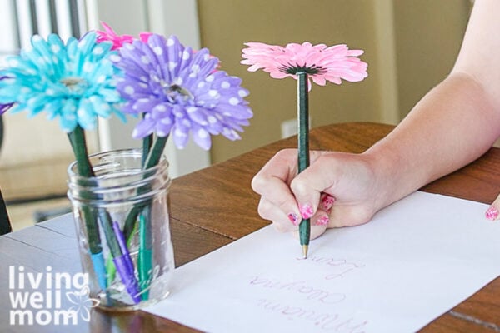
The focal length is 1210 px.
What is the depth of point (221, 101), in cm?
83.9
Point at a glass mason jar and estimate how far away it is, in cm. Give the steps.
Location: (122, 229)
Endpoints: (114, 151), (132, 309)
Size in pixels = sqrt((132 - 114)^2 + (309 - 151)^2) = 159 px
Physical size ≈ 11.7 cm
Distance = focal length * physical size / size in pixels = 1210 * 11.7 / 159 = 89.0 cm
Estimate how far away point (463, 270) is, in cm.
93.9
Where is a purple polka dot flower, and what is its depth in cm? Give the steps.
Location: (180, 92)
Endpoints: (113, 57), (247, 124)
Size in pixels = sqrt((247 - 113)^2 + (124 - 57)^2) = 150 px
Physical size ≈ 10.3 cm
Distance = focal length * physical size / size in pixels = 1210 * 10.3 / 150 = 83.1 cm
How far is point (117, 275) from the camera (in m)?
0.896
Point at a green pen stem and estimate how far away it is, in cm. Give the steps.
Location: (303, 148)
Endpoints: (302, 72), (305, 256)
Size in pixels = sqrt((305 - 302)^2 + (256 - 72)^2) = 184 px
Physical size ≈ 14.7 cm
Distance = focal length * physical size / size in pixels = 1210 * 14.7 / 184 = 96.7 cm
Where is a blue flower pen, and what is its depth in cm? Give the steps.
Location: (86, 211)
Endpoints: (76, 127), (102, 289)
Size in pixels = sqrt((102 - 76)^2 + (289 - 127)^2) = 164 px
Physical size ≈ 11.9 cm
Distance = focal length * physical size / size in pixels = 1210 * 11.9 / 164 = 87.8 cm
